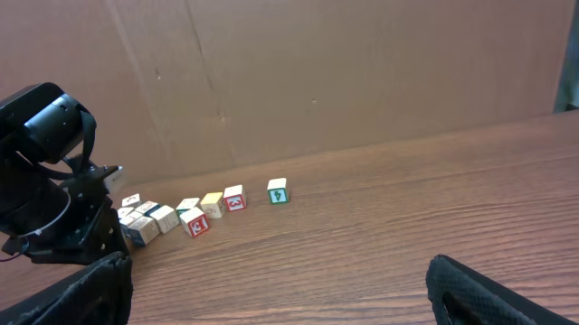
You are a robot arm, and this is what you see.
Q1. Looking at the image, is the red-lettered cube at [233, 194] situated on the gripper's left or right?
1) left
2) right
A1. 1) left

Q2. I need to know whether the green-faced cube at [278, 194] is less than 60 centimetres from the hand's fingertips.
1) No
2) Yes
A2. 2) Yes

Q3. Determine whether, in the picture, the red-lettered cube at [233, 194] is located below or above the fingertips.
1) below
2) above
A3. 2) above

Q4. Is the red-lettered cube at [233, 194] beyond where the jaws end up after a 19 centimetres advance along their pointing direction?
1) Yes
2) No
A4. 1) Yes

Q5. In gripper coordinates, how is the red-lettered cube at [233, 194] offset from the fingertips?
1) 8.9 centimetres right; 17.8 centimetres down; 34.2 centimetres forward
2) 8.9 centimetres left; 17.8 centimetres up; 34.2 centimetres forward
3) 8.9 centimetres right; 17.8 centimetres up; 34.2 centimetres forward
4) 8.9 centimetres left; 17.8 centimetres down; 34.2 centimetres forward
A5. 4) 8.9 centimetres left; 17.8 centimetres down; 34.2 centimetres forward

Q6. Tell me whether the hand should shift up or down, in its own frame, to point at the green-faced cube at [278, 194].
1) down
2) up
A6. 1) down

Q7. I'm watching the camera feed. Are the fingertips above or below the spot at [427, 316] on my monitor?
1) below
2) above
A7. 2) above

